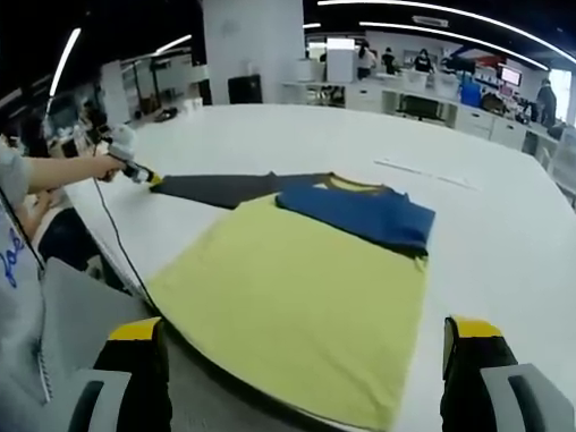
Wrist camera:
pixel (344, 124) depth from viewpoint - 89.1 centimeters.
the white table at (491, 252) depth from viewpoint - 30.1 centimeters.
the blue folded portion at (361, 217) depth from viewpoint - 40.4 centimeters.
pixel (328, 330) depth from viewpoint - 24.7 centimeters.
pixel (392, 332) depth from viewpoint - 23.2 centimeters.
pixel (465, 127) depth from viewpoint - 171.9 centimeters.
